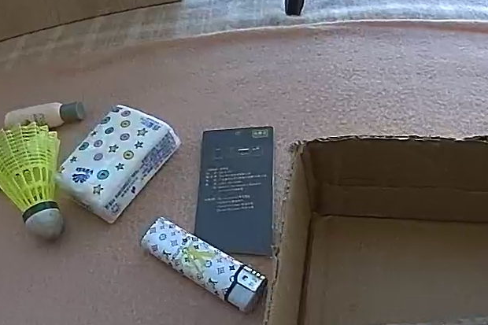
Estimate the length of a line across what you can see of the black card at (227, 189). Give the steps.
Physical span ≈ 4.8 cm
Endpoints: (198, 189), (271, 191)
Span in pixels = √((271 − 198)² + (191 − 189)²) = 73 px
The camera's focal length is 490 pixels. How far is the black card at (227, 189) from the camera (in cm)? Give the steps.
Depth = focal length × physical span ÷ span in pixels = 490 × 4.8 ÷ 73 = 32.2 cm
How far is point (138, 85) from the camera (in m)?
0.39
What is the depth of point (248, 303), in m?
0.26
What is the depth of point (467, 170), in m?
0.23
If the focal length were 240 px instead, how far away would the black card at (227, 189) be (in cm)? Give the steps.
Depth = focal length × physical span ÷ span in pixels = 240 × 4.8 ÷ 73 = 15.8 cm
